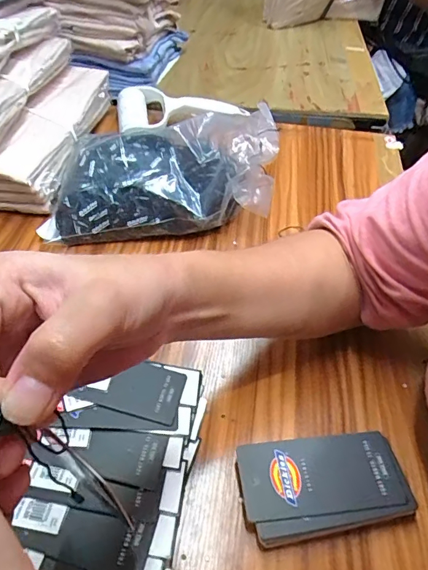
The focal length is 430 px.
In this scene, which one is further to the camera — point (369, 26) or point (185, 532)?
point (369, 26)

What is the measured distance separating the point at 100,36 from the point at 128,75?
64 mm

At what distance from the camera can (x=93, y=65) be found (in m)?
0.618

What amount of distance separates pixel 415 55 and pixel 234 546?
112.1 centimetres

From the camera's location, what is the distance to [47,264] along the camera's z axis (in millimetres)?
166

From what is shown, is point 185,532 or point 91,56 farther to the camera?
point 91,56

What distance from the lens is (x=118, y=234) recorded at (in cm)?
46.0

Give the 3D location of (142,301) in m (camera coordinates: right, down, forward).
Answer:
(-0.028, 0.006, 0.168)

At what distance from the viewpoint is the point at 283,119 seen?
2.108ft

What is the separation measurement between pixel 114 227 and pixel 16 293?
30.5 cm

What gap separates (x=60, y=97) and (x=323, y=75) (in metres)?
0.455

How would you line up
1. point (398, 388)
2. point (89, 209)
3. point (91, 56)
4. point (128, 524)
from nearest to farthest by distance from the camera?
point (128, 524) → point (398, 388) → point (89, 209) → point (91, 56)

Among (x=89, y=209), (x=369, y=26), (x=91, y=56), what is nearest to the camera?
(x=89, y=209)

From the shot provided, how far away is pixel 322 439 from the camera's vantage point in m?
0.323

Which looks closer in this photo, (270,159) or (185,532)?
(185,532)

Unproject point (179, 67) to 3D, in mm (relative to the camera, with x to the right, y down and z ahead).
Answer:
(-64, -404, 767)

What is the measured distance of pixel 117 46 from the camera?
0.602 m

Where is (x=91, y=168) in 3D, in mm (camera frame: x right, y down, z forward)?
(-133, -128, 452)

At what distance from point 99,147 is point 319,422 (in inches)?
14.12

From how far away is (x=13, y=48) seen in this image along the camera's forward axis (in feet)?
1.603

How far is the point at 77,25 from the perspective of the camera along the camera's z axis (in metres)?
0.592

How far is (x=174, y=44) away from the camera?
769mm

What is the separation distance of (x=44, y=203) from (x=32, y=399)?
1.283 ft
